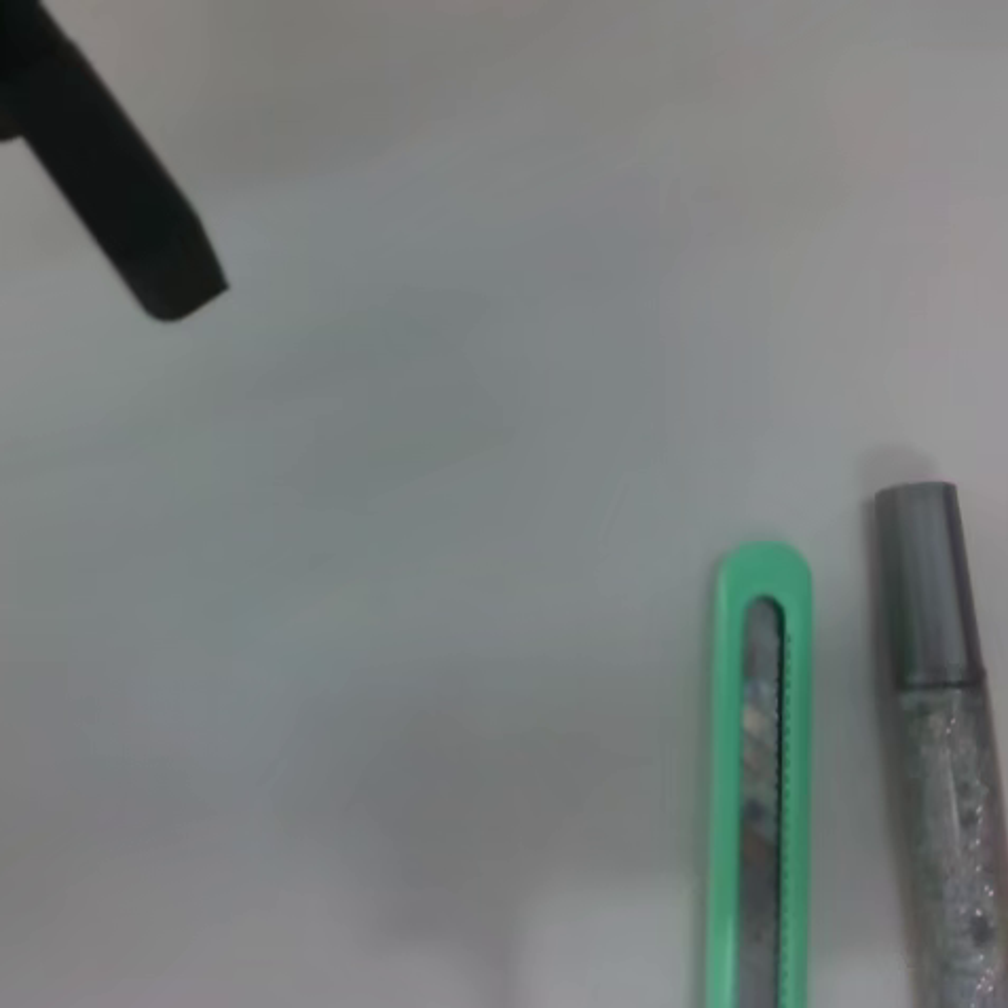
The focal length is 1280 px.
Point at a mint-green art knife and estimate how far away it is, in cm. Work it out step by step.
Pixel: (763, 601)
Edge pixels: (712, 778), (807, 779)
Size in the image = sqrt((807 - 712)^2 + (779 - 778)^2) = 95 px
Physical size ≈ 1.5 cm
Depth = focal length * physical size / size in the image = 1280 * 1.5 / 95 = 20.2 cm
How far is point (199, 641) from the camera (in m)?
0.22
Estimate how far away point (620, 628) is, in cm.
21.7
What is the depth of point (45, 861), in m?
0.22
